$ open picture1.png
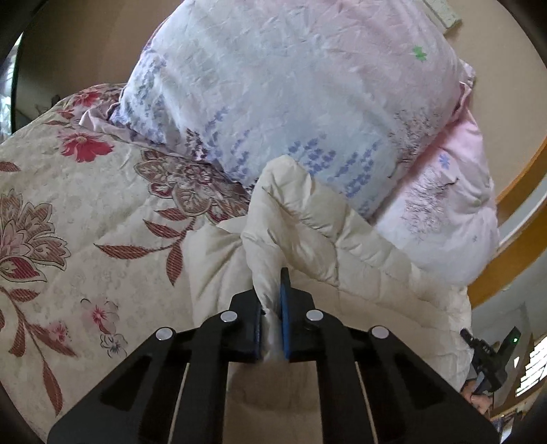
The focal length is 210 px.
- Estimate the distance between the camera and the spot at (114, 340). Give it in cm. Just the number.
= 8.8
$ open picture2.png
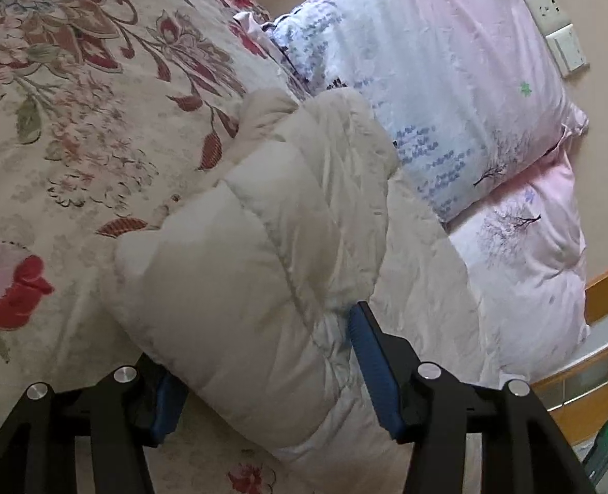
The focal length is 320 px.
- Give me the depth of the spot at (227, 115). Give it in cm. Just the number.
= 20.8
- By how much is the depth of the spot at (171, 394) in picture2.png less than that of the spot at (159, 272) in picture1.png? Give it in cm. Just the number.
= 6.1
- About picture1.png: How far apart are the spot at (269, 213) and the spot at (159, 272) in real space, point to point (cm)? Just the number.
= 9.3
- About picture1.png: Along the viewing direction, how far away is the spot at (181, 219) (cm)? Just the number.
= 17.7
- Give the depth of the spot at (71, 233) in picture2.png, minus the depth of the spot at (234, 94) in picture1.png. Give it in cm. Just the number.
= -8.4
